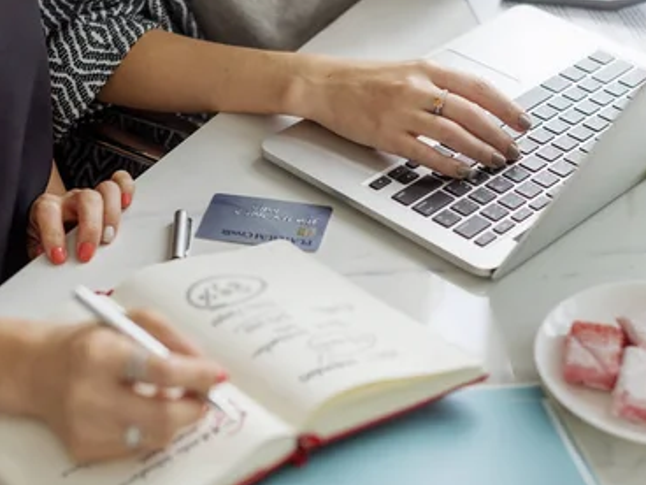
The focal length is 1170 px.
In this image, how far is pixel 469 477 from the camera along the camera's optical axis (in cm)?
71

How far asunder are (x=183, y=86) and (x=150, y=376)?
521 mm

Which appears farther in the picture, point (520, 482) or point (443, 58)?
point (443, 58)

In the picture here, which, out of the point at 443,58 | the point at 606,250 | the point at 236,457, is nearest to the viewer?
the point at 236,457

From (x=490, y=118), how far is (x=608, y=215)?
13cm

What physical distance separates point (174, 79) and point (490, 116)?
13.0 inches

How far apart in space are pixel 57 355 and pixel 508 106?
1.52 ft

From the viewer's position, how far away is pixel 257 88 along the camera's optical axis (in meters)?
1.08

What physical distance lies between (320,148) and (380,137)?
0.18ft

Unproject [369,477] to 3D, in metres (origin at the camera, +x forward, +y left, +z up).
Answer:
(0.70, -0.03, -0.14)

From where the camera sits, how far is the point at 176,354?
2.40 ft

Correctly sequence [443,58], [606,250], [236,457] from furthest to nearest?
[443,58] → [606,250] → [236,457]

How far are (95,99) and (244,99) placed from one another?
0.67ft

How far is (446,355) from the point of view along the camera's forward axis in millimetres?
757

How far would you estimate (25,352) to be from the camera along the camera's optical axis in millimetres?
734

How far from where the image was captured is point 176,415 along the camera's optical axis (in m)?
0.68

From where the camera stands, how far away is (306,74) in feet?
3.51

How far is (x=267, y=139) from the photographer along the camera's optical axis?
40.0 inches

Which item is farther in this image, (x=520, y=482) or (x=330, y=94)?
(x=330, y=94)

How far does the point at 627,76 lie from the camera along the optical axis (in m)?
1.09

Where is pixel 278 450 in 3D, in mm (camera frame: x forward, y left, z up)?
(697, 26, -123)

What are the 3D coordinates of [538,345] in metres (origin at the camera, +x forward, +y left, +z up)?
(0.80, -0.15, -0.07)

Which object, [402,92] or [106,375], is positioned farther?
[402,92]
